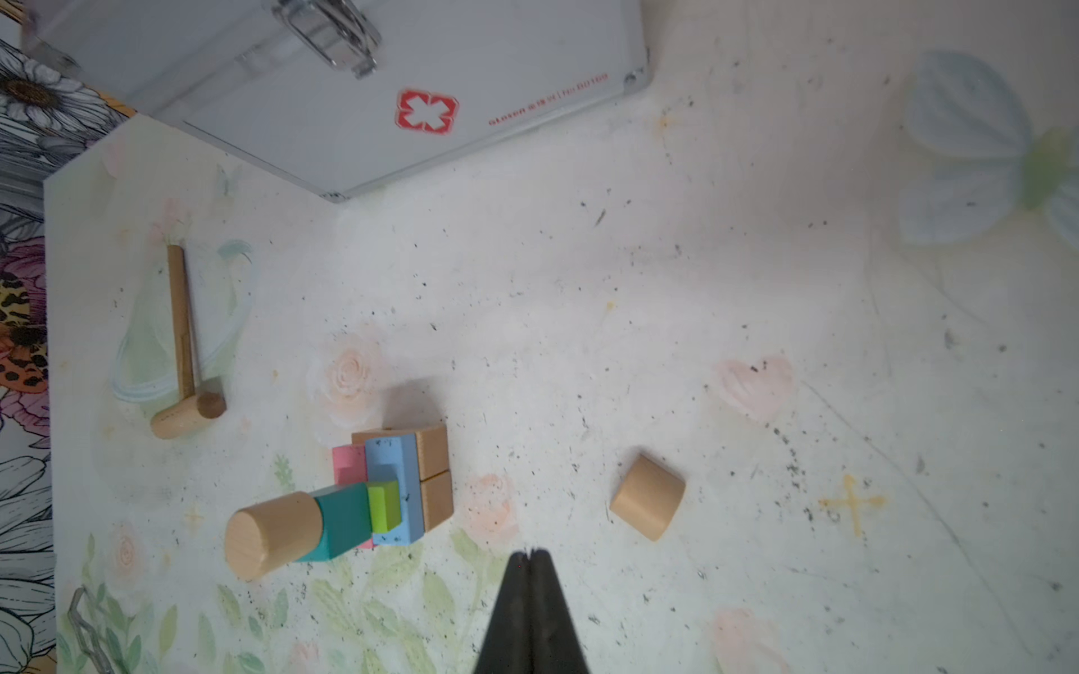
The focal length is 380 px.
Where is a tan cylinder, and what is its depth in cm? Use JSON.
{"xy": [646, 501], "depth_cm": 20.1}
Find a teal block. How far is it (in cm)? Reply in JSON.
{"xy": [343, 501], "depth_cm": 20.4}
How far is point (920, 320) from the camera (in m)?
0.174
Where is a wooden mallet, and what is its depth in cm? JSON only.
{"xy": [200, 408], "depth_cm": 34.0}
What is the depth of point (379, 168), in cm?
26.8
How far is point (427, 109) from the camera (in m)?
0.218
